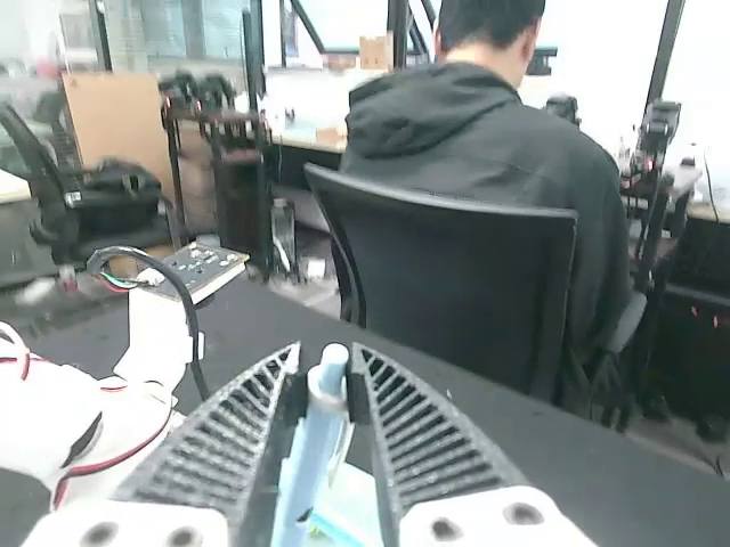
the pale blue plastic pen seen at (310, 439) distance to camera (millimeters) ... 134
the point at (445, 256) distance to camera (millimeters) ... 648
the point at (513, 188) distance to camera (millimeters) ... 628
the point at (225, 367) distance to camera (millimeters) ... 566
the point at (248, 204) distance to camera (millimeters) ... 2350
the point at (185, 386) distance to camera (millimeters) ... 538
